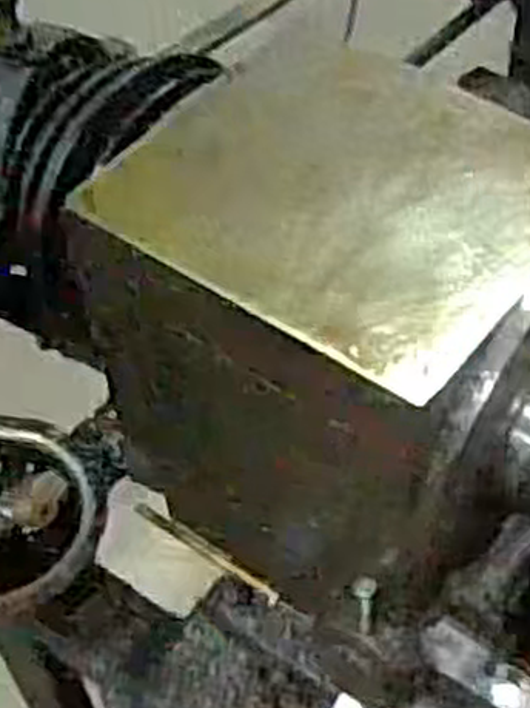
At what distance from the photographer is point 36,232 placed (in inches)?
23.65

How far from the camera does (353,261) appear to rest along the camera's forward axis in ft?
1.523

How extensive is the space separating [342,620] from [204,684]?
179 millimetres

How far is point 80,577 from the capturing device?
2.262ft

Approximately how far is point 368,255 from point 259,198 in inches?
1.97

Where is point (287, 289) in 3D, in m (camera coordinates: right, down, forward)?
(0.009, -0.024, 0.453)

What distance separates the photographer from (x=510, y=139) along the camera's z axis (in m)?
0.492

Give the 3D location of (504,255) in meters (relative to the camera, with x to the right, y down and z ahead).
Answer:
(0.094, -0.038, 0.461)

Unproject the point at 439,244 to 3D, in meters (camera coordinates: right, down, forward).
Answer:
(0.069, -0.043, 0.467)

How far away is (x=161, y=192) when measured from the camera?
0.480 metres

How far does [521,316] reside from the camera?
44.0 cm

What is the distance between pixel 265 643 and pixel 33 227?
0.256 meters

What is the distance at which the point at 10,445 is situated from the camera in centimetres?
69.8

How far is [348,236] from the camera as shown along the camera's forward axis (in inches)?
18.54

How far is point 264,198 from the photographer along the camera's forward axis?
18.94 inches

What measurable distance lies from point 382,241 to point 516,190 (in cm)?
6.0

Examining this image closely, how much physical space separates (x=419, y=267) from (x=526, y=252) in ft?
0.138
